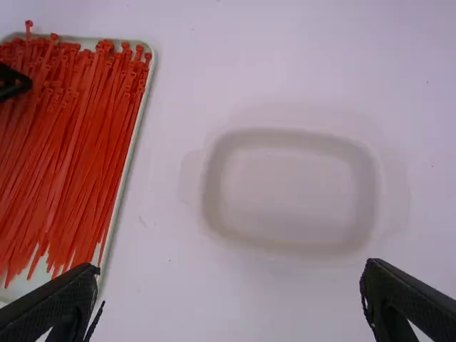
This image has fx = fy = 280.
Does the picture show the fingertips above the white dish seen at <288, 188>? No.
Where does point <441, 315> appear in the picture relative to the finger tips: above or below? Below.
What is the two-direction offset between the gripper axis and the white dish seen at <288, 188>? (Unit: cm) 6.9 centimeters to the right, then 8.7 centimeters down.
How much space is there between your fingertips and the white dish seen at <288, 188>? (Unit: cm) 24.7 centimeters.
